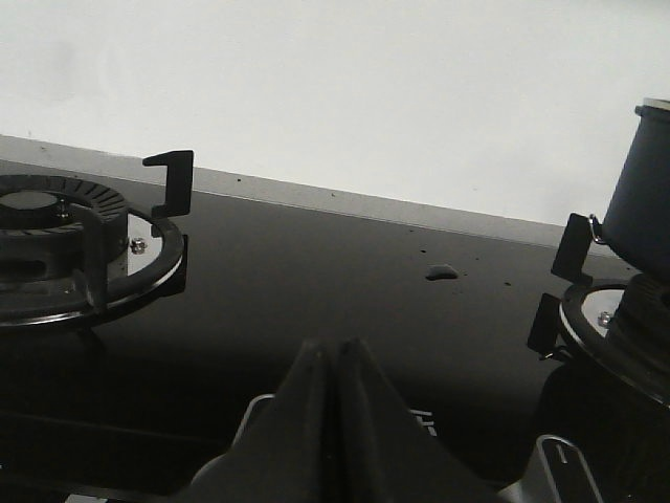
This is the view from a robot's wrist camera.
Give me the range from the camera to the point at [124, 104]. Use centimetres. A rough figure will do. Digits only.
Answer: 55
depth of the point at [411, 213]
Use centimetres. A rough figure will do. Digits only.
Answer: 54
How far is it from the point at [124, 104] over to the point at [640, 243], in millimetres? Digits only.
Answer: 488
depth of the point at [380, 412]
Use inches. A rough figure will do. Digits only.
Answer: 3
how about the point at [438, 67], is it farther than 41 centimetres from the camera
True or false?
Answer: True.
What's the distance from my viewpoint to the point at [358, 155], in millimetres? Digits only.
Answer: 560
